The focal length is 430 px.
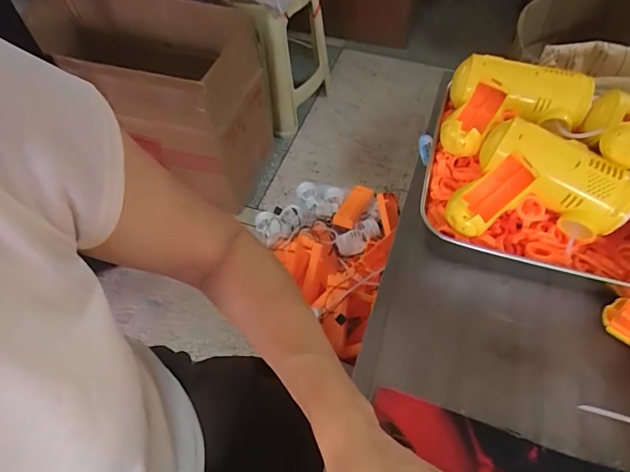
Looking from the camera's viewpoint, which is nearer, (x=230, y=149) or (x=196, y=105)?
(x=196, y=105)

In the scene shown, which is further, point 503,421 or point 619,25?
point 619,25

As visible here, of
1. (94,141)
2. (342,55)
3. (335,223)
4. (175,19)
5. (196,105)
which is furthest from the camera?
(342,55)

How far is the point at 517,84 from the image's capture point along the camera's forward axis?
0.42 m

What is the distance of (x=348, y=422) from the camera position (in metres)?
0.26

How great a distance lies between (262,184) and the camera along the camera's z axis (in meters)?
1.44

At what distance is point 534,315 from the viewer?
38.0 centimetres

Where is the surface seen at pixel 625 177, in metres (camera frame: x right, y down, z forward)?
(0.260, -0.049, 0.348)

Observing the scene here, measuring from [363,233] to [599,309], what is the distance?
1.118 ft

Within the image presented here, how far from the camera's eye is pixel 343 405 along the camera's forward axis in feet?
0.89

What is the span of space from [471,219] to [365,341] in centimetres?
14.3

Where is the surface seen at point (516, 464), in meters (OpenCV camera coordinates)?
(0.153, 0.173, 0.312)

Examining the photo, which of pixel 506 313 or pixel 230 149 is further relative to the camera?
pixel 230 149

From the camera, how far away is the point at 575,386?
0.34 m

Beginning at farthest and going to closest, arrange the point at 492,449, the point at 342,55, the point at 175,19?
the point at 342,55, the point at 175,19, the point at 492,449

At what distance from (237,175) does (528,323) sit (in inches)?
44.28

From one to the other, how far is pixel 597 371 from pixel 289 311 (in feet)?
0.87

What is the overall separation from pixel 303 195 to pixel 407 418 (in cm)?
43.3

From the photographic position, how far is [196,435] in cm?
39.8

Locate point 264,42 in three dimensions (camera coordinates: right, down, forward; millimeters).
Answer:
(-153, -592, 1329)

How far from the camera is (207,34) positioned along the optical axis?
122.5 cm

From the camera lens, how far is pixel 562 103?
0.41 meters

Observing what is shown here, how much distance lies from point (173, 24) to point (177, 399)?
114.9cm
